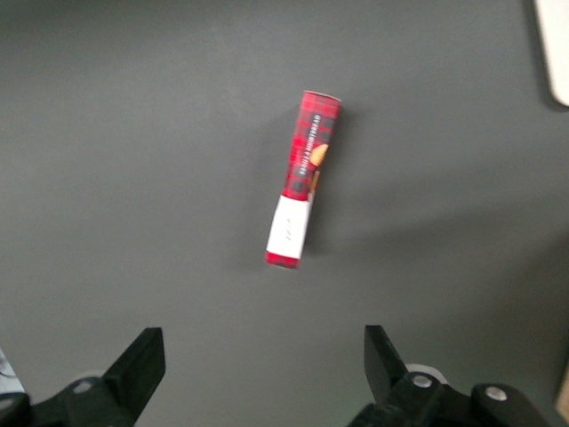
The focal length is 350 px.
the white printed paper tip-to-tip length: 71 millimetres
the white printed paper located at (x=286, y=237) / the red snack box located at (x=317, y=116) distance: 144 millimetres
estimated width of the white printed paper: 40 millimetres
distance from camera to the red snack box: 374 millimetres
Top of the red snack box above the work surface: 107 millimetres
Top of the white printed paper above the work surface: 105 millimetres
